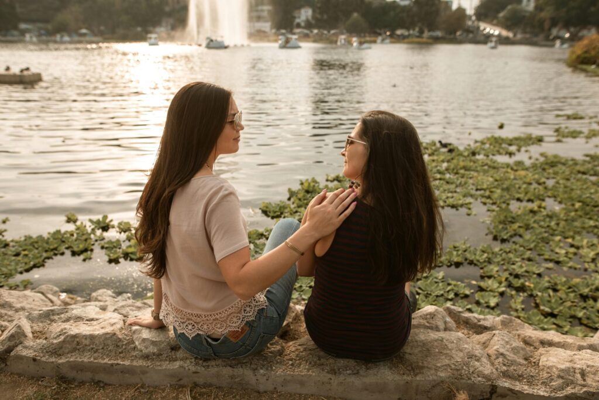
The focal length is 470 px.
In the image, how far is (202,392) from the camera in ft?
10.1

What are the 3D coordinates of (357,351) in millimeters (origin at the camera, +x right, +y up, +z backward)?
(377, -988, -3090)

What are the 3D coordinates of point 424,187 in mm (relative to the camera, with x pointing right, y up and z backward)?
(778, 80, -2928)

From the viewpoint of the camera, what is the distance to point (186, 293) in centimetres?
284

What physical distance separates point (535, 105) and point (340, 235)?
23.4 m

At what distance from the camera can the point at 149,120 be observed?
60.2 feet

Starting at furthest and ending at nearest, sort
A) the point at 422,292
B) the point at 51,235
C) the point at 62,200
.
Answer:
1. the point at 62,200
2. the point at 51,235
3. the point at 422,292

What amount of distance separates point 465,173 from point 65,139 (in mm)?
11607

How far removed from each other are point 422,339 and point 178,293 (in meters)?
1.79

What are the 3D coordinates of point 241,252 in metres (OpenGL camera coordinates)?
(-0.31, -0.28, -2.49)

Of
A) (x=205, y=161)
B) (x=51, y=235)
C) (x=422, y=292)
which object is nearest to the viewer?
(x=205, y=161)

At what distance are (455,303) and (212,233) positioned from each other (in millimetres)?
3955

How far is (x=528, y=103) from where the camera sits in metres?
23.4

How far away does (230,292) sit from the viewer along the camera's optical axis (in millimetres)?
2822

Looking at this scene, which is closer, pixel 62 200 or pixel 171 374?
pixel 171 374

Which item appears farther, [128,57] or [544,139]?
[128,57]

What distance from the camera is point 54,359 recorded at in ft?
10.5

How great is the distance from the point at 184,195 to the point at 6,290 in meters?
3.49

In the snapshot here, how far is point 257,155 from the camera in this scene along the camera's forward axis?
12.9m

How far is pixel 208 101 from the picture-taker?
8.52 feet

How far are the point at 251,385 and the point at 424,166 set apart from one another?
5.90ft

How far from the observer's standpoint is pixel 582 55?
47844mm

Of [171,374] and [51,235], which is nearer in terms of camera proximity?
[171,374]
